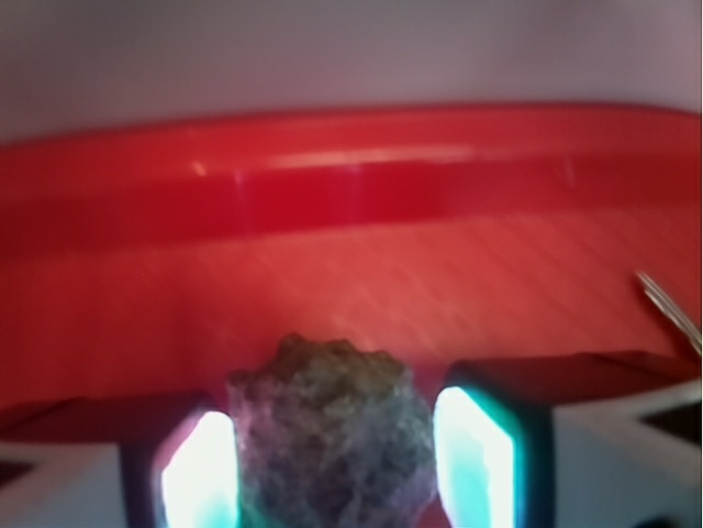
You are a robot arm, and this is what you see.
[request] What's the distance between point column 69, row 323 and point column 606, row 308? In cm, please. Reply in plain English.
[reply] It comes to 15.2 centimeters.
[request] Tell me how far into the scene point column 633, row 259 sits, measured from the camera. In cm, please. Reply in plain English.
[reply] Maybe 10.2 centimeters.
[request] How far off is point column 660, row 311 from point column 82, row 301? In cm, please. Reply in plain English.
[reply] 16.8 centimeters
[request] distance from camera to point column 606, row 308? In cm, please. Reply in plain English.
[reply] 10.0 centimeters, roughly.
[request] Estimate the distance from the camera to point column 678, row 276. In cm, please. Reply in plain English.
[reply] The camera is 10.1 centimeters from point column 678, row 276.
[request] Point column 69, row 323 — depth? In cm, please. Reply in plain English.
[reply] Its depth is about 9.6 centimeters.
[request] I'd like the distance from the camera to point column 456, row 303. In cm, please. Reply in plain English.
[reply] Approximately 10.0 centimeters.
